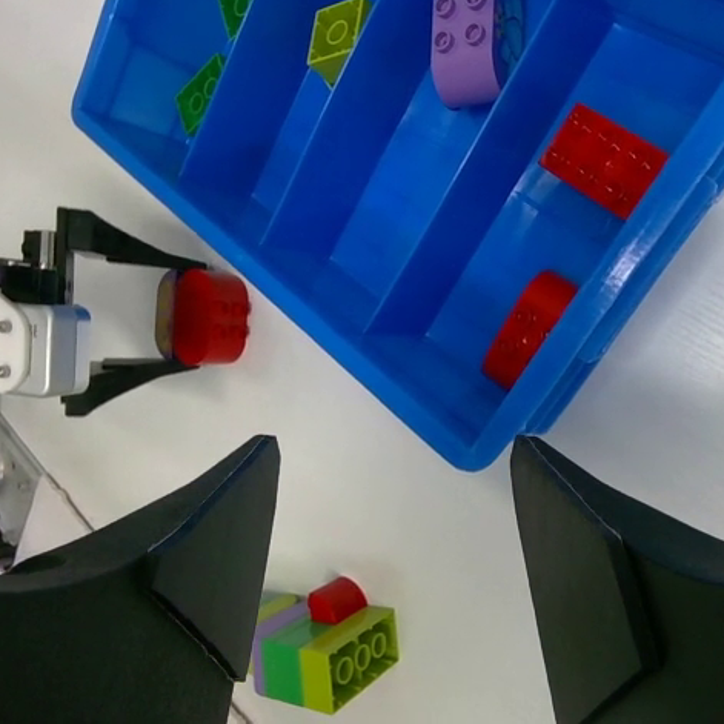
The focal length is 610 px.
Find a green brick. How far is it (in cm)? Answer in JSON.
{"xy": [354, 650], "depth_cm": 32.6}
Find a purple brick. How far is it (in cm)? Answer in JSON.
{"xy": [295, 612], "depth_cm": 36.5}
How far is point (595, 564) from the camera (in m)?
0.088
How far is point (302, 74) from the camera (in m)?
0.374
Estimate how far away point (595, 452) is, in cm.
29.3
